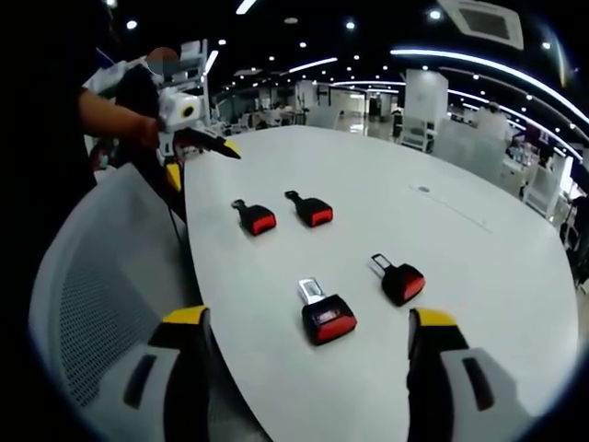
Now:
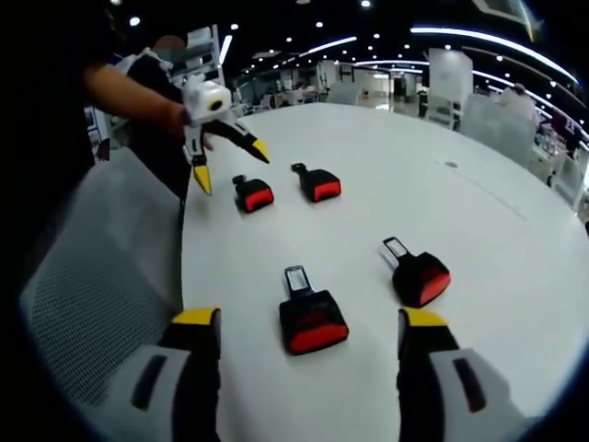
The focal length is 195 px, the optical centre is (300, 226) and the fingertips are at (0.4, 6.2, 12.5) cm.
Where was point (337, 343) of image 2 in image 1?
[348, 332]
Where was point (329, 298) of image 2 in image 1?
[339, 300]
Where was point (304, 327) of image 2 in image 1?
[324, 322]
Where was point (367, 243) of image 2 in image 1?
[358, 259]
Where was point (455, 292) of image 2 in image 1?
[430, 292]
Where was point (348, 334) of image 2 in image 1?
[356, 325]
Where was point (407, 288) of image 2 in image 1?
[393, 291]
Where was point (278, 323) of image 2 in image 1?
[300, 322]
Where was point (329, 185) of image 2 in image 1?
[323, 213]
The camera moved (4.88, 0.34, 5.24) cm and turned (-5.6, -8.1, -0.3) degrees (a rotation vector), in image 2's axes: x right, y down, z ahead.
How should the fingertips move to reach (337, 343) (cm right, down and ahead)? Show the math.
In image 1: (348, 332)
Lens distortion: significant, but it mostly cancels in the depth
Without the rotation = (348, 332) rotated by (5.6, 8.1, 0.3) degrees = (375, 313)
Shift in x = 375 - 337 = 38 px
Pixels from centre = 375 - 300 = 75 px
Depth = (focal length * move right - pixels from centre * move ahead) / shift = (195 * 4.88 - 75 * 5.24) / 38 = (951.6 - 393) / 38 = 558.6 / 38 = 14.7 cm
Right of the camera ≈ 3.2 cm
Down from the camera ≈ 10.2 cm
Offset = (right, down, depth) - fingertips = (3.2, 10.2, 14.7) - (0.4, 6.2, 12.5) = (2.8, 4.0, 2.2) cm
Between the fingers? no
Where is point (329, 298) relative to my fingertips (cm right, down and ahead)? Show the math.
In image 1: (339, 300)
Lens distortion: small
Without the rotation = (339, 300) rotated by (5.6, 8.1, 0.3) degrees = (367, 282)
Shift in x = 367 - 329 = 38 px
Pixels from centre = 367 - 300 = 67 px
Depth = (focal length * move right - pixels from centre * move ahead) / shift = (195 * 4.88 - 67 * 5.24) / 38 = (951.6 - 351.08) / 38 = 600.52 / 38 = 15.8 cm
Right of the camera ≈ 2.4 cm
Down from the camera ≈ 6.2 cm
Offset = (right, down, depth) - fingertips = (2.4, 6.2, 15.8) - (0.4, 6.2, 12.5) = (2.0, 0.0, 3.3) cm
Between the fingers? no
